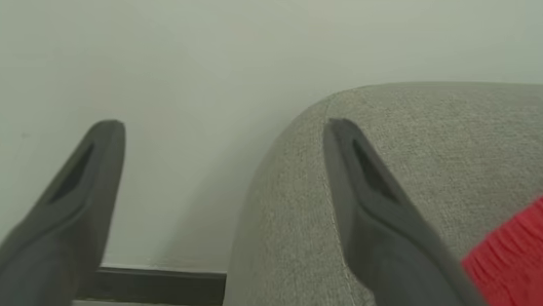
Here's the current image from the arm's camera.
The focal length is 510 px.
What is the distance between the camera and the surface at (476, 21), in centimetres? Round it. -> I'd say 42 centimetres.
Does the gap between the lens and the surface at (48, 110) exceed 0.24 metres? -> yes
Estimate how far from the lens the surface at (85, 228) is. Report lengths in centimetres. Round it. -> The depth is 9 centimetres.
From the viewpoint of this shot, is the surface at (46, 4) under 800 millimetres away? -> yes
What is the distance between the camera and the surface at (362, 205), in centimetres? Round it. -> It's roughly 9 centimetres from the lens.
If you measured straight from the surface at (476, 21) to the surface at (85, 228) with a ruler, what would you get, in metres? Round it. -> About 0.40 metres apart.
